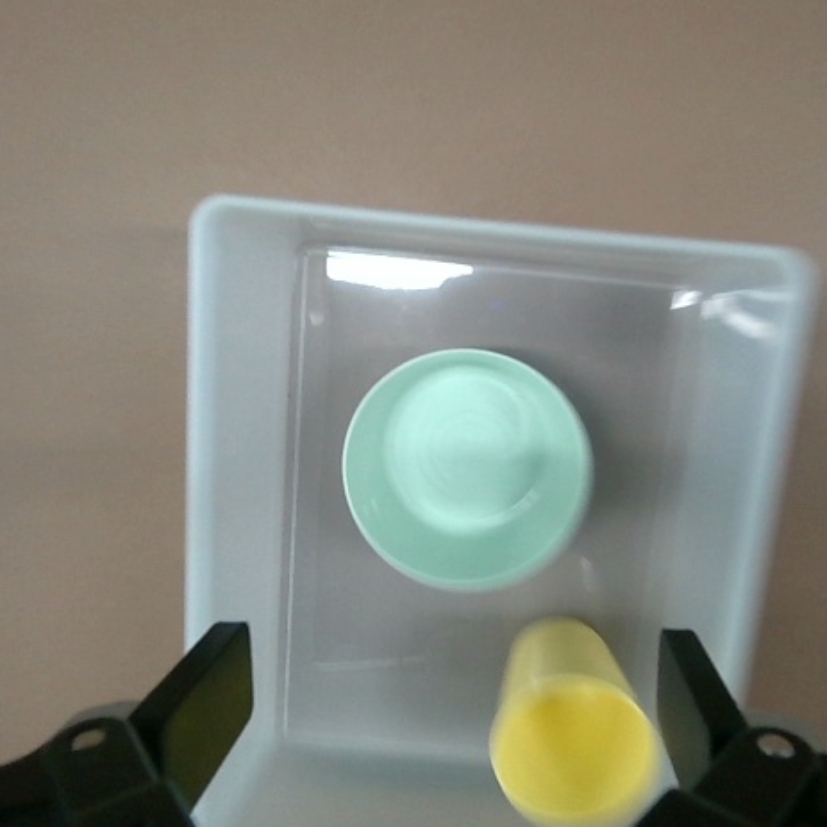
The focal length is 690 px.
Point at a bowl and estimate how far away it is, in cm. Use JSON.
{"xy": [467, 467], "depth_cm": 38.7}
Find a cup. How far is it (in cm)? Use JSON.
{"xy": [568, 735], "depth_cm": 35.2}
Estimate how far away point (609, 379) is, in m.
0.38
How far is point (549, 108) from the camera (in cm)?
35.5
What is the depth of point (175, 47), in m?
0.35
